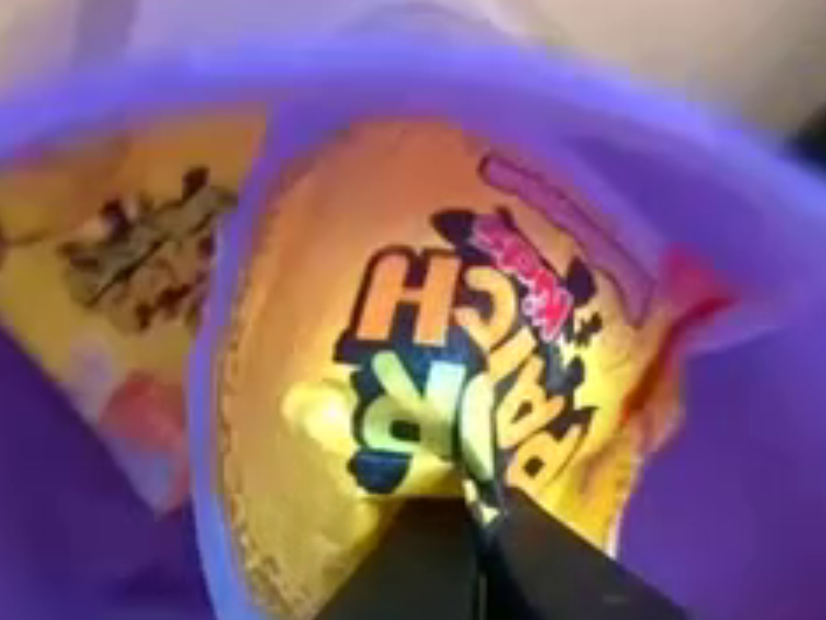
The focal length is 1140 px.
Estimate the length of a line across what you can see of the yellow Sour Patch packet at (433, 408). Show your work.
Physical span ≈ 4.3 cm
Opposite edges: (232, 308), (623, 503)
Span in pixels = sqrt((623 - 232)^2 + (503 - 308)^2) = 437 px
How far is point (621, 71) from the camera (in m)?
0.208
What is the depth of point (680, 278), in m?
0.115
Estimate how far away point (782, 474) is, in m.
0.129
